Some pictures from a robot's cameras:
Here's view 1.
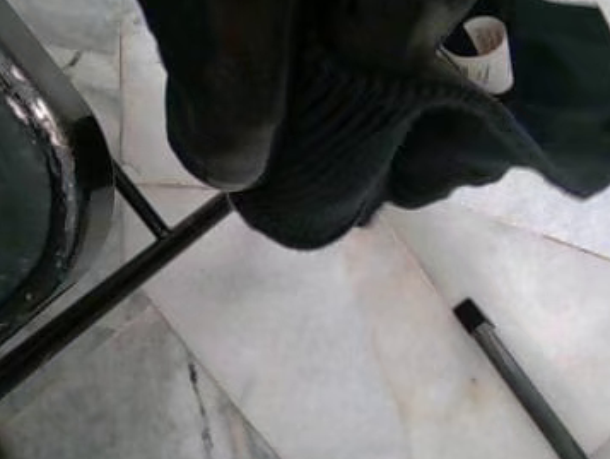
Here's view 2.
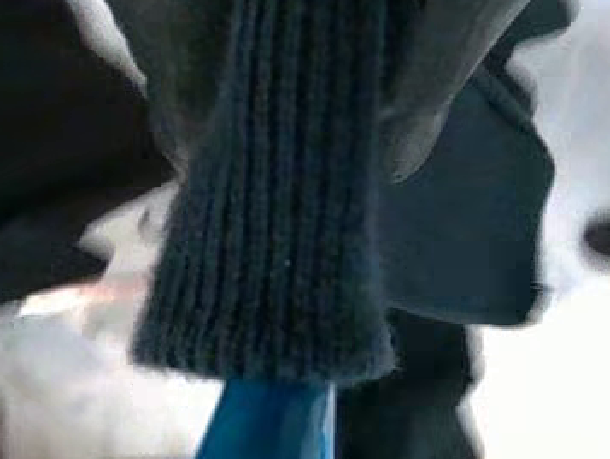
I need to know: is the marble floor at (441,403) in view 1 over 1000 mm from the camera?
No
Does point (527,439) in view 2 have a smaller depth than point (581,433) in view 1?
No
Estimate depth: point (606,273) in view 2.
825 mm
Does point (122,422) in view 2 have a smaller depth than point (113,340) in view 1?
No
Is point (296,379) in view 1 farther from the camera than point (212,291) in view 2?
Yes
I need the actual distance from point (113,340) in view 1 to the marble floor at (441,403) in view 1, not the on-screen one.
344 mm
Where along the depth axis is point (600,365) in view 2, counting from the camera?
852 mm
